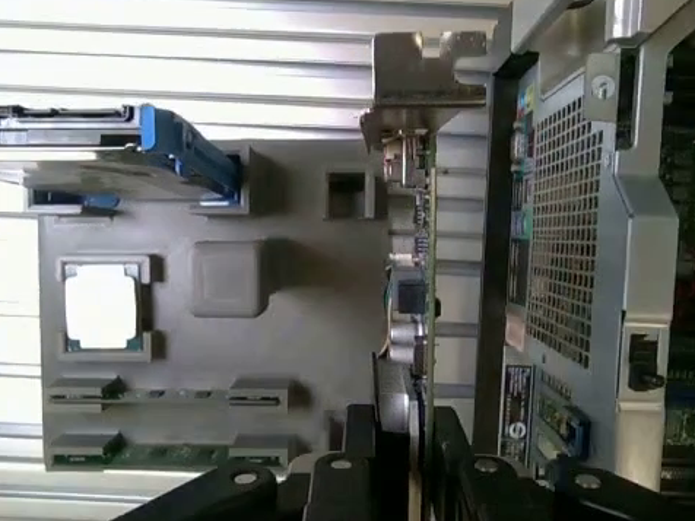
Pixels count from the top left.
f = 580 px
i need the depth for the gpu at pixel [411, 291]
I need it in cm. Looks like 14.9cm.
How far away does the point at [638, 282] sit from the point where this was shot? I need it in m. 0.191m from the camera.
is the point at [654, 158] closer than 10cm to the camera no
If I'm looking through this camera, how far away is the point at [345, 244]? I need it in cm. Around 35.8cm.
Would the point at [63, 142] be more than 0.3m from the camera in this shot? no
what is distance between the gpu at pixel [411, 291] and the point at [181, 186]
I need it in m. 0.174m or so.
